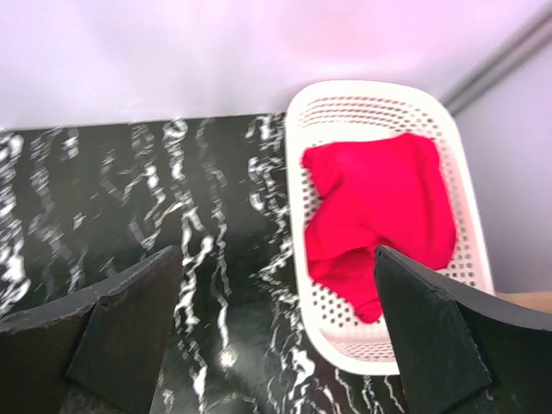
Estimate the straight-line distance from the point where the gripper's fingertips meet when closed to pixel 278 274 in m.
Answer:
0.303

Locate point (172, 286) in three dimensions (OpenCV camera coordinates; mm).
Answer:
(-44, 31, 139)

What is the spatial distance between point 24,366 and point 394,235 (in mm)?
402

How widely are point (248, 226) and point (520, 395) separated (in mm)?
402

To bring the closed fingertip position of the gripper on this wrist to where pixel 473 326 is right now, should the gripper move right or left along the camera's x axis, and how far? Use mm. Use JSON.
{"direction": "right", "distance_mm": 45}

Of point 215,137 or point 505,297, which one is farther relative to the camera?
point 215,137

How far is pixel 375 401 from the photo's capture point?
0.426 m

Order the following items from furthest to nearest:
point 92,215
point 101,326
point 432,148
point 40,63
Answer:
point 432,148
point 92,215
point 40,63
point 101,326

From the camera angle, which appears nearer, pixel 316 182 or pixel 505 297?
pixel 505 297

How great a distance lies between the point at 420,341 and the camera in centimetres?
10.2

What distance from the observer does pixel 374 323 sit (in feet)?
1.439

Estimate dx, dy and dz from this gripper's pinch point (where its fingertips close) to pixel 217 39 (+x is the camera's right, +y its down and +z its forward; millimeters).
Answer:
(-63, -199, 202)

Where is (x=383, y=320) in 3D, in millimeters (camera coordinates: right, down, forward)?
(136, 143, 439)

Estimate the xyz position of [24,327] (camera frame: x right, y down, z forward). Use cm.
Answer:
(-5.0, 2.3, 6.5)

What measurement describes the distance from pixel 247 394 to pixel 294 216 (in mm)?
219

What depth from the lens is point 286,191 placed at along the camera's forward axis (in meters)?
0.481

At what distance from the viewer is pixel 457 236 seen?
0.444 meters

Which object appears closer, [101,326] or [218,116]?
[101,326]

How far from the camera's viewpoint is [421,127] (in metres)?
0.490

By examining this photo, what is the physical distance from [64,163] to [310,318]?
362 mm

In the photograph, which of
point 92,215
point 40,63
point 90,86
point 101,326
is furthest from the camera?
point 92,215

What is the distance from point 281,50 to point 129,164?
24.3 cm

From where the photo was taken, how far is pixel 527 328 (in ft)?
0.201

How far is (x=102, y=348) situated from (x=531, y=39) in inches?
21.77

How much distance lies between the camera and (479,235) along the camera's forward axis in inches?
16.62

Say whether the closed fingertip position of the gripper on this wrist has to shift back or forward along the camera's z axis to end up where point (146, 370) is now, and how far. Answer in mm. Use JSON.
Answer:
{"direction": "back", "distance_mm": 38}

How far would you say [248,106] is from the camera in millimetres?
484
